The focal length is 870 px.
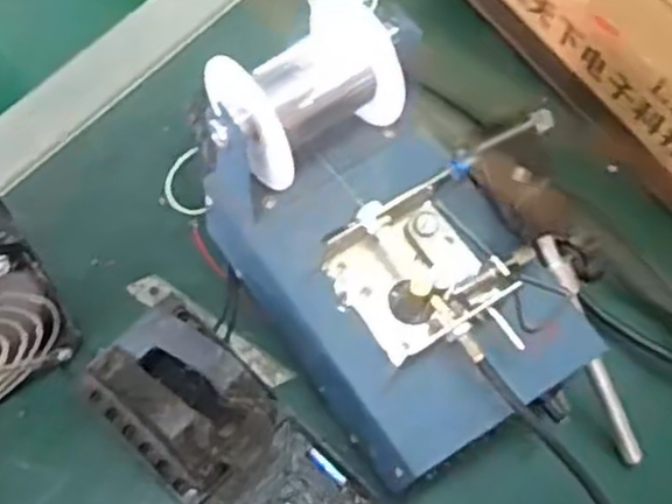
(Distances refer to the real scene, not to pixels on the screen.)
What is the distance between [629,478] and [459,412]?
124mm

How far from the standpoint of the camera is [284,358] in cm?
46.7

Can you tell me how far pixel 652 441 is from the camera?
1.569 ft

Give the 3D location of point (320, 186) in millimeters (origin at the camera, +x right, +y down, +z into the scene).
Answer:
(-8, -32, 427)

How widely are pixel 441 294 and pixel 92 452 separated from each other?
195 millimetres

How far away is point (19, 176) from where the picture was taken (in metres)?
0.489

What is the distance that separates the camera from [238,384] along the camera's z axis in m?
0.397

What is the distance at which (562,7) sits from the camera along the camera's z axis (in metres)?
0.504

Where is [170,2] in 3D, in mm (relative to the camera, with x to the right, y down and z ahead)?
(-106, -159, 556)

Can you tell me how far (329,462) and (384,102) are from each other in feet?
0.593

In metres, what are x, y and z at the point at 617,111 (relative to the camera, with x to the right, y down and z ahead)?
(0.154, -0.077, 0.510)

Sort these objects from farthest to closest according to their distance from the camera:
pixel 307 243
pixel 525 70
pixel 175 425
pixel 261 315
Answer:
pixel 525 70, pixel 261 315, pixel 307 243, pixel 175 425

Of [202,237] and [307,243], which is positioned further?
[202,237]

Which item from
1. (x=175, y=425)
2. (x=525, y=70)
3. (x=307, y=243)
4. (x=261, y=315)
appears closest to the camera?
(x=175, y=425)

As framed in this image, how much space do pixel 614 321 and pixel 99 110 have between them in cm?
32.0

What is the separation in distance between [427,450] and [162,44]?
30.4cm

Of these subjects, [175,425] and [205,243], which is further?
[205,243]

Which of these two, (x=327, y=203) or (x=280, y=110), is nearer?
(x=280, y=110)

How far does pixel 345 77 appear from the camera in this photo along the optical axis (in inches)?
16.16

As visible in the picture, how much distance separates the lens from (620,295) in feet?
1.654

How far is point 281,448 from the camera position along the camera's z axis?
0.444 metres

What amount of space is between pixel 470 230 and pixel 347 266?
62 mm

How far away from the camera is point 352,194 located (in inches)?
16.77
